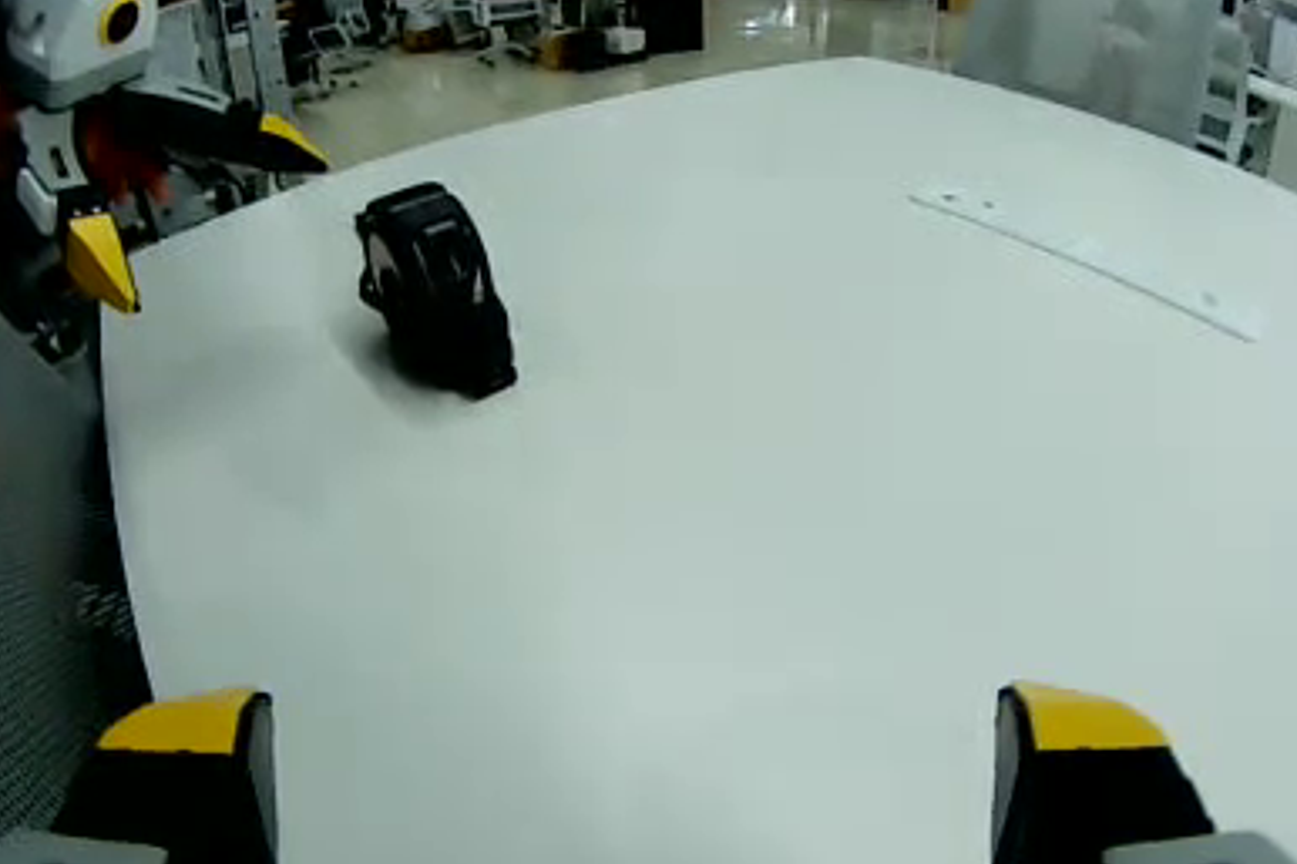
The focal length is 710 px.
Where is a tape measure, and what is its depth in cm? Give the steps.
Position in the image: (431, 290)
Endpoints: (395, 191), (462, 392)
Size in pixels = sqrt((462 - 395)**2 + (392 - 191)**2) = 212 px
Real size ~ 10.3 cm
Distance = focal length * real size / size in pixels = 710 * 10.3 / 212 = 34.5 cm
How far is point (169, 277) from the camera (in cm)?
48.2
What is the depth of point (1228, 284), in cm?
41.8
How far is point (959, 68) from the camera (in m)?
1.105
